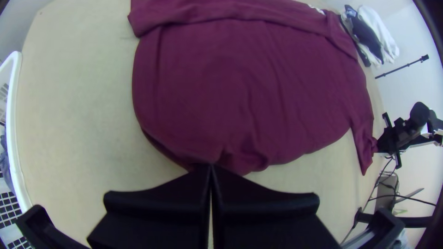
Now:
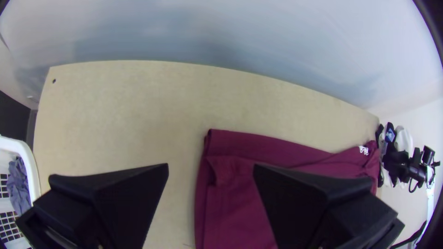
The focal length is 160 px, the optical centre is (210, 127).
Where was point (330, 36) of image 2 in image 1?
out of view
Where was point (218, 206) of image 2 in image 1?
[149, 7]
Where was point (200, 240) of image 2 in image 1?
[134, 29]
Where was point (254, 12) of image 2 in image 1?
out of view
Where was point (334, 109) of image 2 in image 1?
out of view
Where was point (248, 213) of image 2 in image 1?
[179, 8]
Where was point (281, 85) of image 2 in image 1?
out of view
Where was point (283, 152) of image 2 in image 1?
out of view
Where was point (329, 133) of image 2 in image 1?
out of view
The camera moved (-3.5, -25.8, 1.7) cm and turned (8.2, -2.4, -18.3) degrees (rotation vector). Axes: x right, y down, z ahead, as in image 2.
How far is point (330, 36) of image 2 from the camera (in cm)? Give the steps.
Same point in image 1: out of view, so can't triangulate
Depth: about 25.0 cm
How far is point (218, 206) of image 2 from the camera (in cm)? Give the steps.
Same point in image 1: (149, 7)
Lens distortion: too large to triangulate
Depth: about 17.6 cm
